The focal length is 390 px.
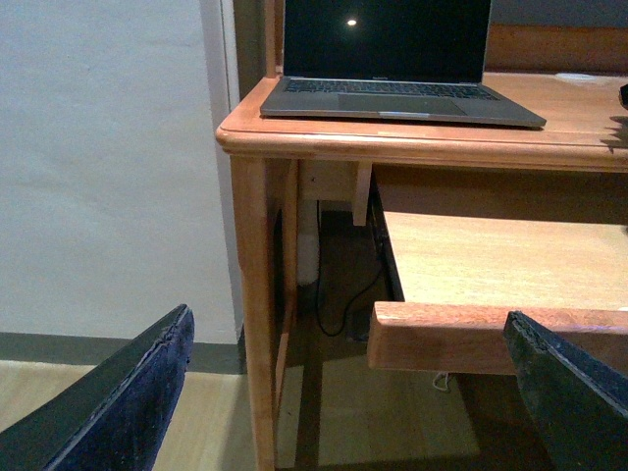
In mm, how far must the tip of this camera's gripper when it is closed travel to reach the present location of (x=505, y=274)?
266

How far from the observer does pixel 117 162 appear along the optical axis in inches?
27.32

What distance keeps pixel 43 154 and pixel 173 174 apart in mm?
227

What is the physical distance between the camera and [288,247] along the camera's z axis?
100.8 cm

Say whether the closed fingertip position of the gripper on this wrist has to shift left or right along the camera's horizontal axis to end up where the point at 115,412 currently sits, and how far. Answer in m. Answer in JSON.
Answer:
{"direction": "left", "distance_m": 0.043}

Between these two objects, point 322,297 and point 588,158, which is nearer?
point 588,158

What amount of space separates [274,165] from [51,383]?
0.869m

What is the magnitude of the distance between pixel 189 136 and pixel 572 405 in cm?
68.4

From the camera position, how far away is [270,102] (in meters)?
0.429

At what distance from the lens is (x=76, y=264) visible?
809mm

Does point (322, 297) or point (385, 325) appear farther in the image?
point (322, 297)

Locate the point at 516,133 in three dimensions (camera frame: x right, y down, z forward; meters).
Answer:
(0.205, -0.108, 0.392)

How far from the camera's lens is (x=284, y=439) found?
872 millimetres

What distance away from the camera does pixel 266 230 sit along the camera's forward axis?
0.450m

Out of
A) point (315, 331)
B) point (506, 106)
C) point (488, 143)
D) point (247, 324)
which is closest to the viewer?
point (488, 143)

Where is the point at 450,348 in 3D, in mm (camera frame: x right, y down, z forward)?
(89, 70, 253)

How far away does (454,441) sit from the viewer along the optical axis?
87.5 centimetres

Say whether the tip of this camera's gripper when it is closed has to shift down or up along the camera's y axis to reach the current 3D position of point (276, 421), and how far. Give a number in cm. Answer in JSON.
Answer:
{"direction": "down", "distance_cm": 30.7}

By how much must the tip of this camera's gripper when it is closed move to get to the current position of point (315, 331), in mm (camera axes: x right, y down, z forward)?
(-4, 242, 1045)

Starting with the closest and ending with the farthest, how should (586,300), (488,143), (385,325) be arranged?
(385,325), (586,300), (488,143)

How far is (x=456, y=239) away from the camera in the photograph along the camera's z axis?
0.365 meters

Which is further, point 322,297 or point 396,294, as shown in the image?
point 322,297

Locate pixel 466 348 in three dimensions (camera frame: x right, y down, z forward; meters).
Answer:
(0.099, 0.070, 0.253)

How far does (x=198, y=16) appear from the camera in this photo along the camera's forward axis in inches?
22.81

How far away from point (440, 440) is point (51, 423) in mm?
974

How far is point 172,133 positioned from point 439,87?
0.436m

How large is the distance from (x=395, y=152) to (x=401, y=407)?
0.768 metres
